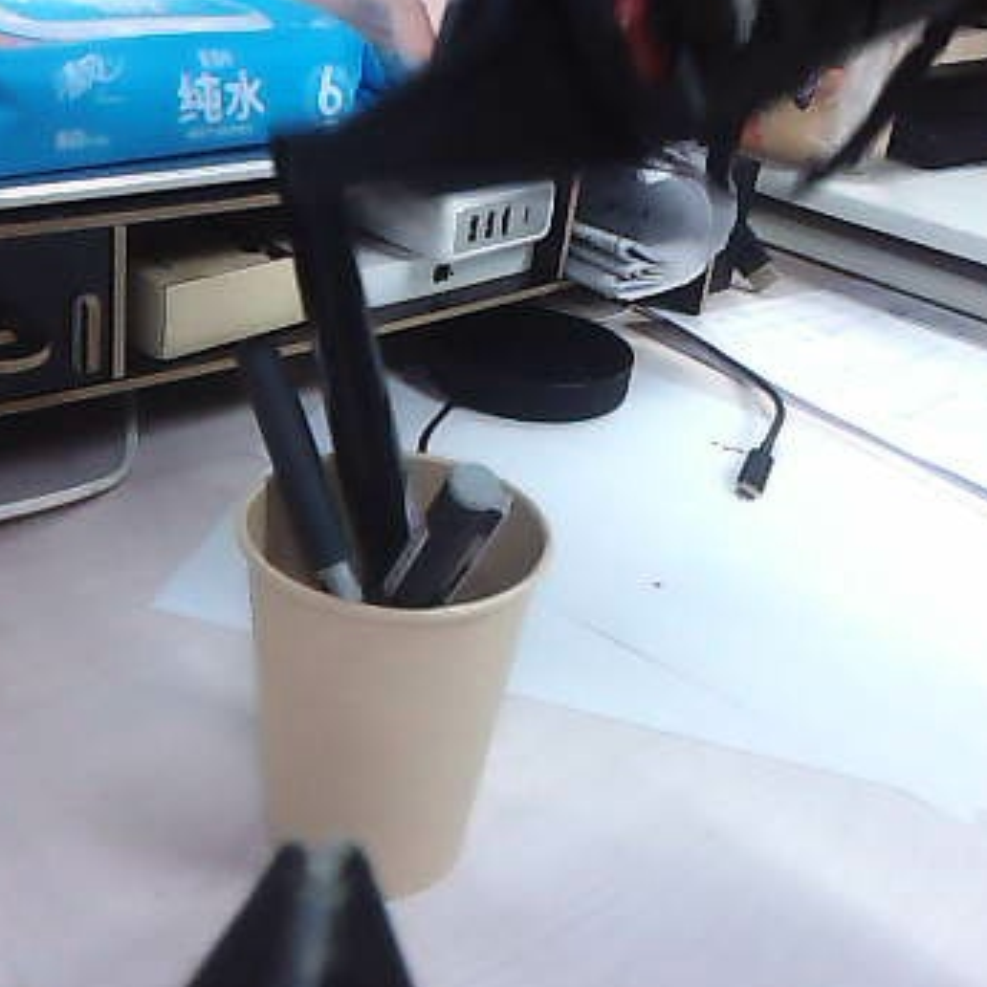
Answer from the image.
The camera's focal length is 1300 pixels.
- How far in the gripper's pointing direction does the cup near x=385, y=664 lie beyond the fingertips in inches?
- About 6 in.
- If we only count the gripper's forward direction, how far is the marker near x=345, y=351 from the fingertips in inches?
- About 8 in.
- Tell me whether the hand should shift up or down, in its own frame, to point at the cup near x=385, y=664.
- Down.
